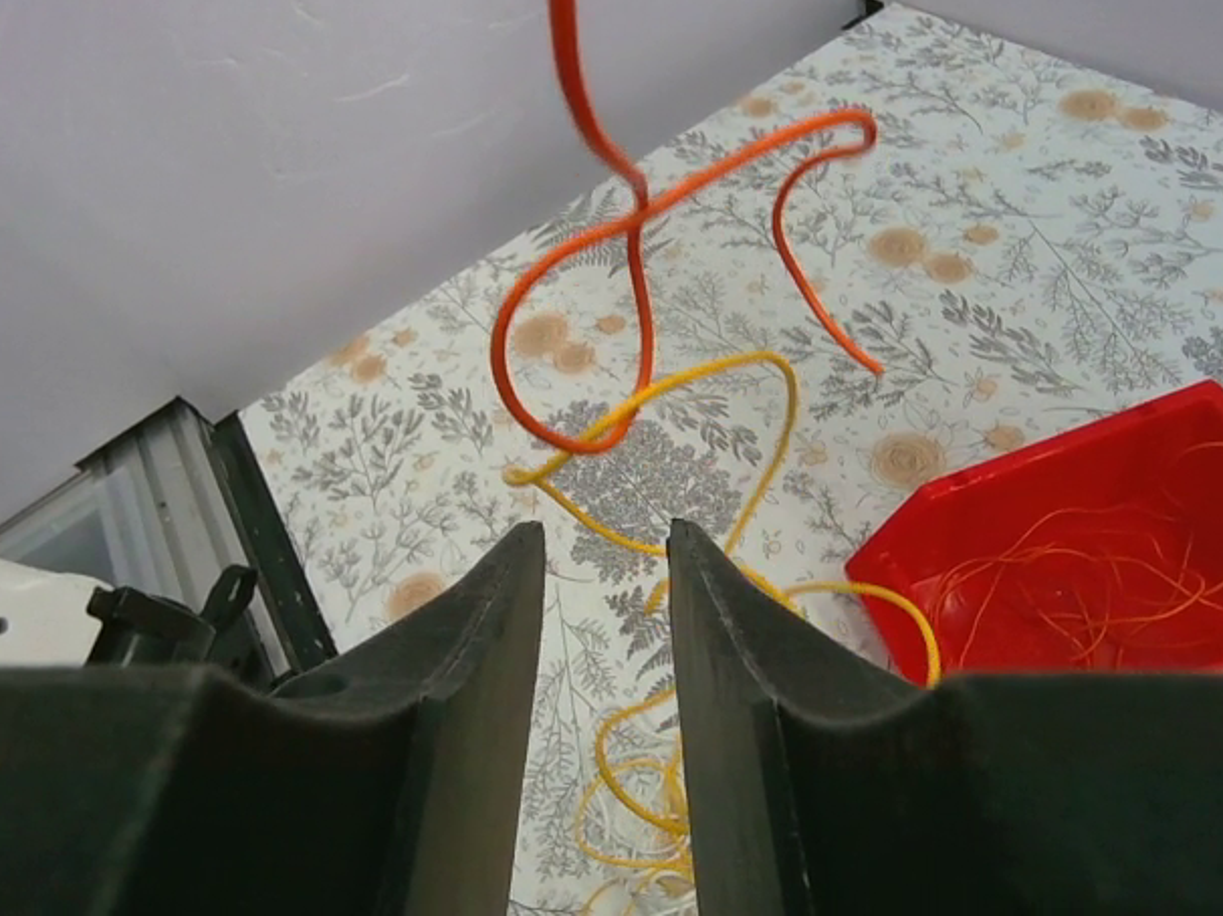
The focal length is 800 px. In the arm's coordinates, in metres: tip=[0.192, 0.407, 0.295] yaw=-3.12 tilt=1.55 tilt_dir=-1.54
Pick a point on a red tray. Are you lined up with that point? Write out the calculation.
Red tray: at (1165, 503)
Spot straight below the gripper: (765, 855)
Gap right in the picture ~ 0.212 m
Gap up in the picture ~ 0.138 m
Picture right, in the arm's axes = (cos(yaw), sin(yaw)) = (cos(-3.12), sin(-3.12)) = (-1.000, -0.022)
Picture up, in the arm's axes = (-sin(yaw), cos(yaw)) = (0.022, -1.000)
Move = gap right * picture right + gap up * picture up = 0.212 * (-1.000, -0.022) + 0.138 * (0.022, -1.000) = (-0.209, -0.143) m
Target = tip + move = (0.192, 0.407) + (-0.209, -0.143) = (-0.017, 0.264) m
Distance to move = sqrt((-0.209)**2 + (-0.143)**2) = 0.253 m
Lined up (within 0.02 m)? 0.253 >= 0.02, so no
